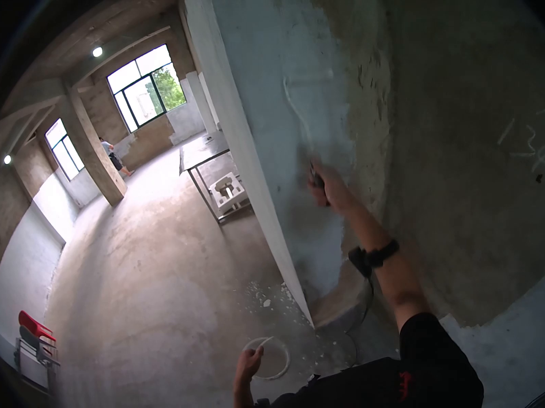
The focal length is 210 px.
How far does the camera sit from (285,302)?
1619 mm

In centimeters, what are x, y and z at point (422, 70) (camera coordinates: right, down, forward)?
(38.4, -36.5, 36.0)

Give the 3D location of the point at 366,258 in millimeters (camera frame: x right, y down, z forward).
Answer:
(199, 115, 401)

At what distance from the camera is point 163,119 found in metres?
5.506

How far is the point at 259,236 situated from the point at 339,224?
5.102 feet

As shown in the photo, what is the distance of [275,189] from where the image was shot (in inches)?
19.54

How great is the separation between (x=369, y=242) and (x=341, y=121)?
294 mm

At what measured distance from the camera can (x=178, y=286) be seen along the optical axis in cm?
193.6

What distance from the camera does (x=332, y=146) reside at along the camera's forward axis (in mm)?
502

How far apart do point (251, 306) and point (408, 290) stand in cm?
159.7

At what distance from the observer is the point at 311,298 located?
0.951 meters

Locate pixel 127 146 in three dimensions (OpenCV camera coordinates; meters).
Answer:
(-4.722, -1.932, 5.428)

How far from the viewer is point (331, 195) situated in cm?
39.4

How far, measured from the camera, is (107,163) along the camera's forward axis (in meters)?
3.661

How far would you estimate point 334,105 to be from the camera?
1.427 feet

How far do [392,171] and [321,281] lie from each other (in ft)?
1.808

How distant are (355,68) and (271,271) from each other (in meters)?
1.810

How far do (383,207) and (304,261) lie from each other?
1.299ft
